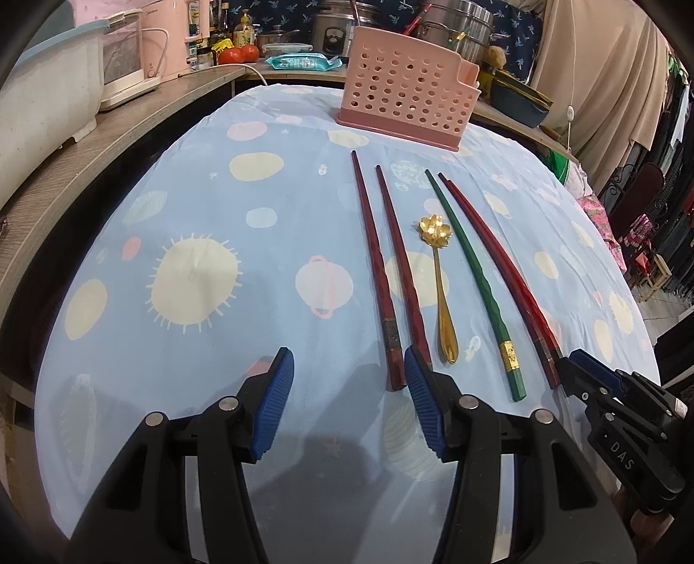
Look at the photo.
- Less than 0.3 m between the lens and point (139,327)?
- yes
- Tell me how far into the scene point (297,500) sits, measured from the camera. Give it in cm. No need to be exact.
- Somewhere near 9 cm.
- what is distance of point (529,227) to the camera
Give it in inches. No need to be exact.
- Maybe 10 in.
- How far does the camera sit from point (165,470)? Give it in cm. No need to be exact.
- That's 4 cm.
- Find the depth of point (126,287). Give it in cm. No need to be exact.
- 13 cm or so.
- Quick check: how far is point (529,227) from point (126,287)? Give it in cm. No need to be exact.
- Looks like 38 cm.
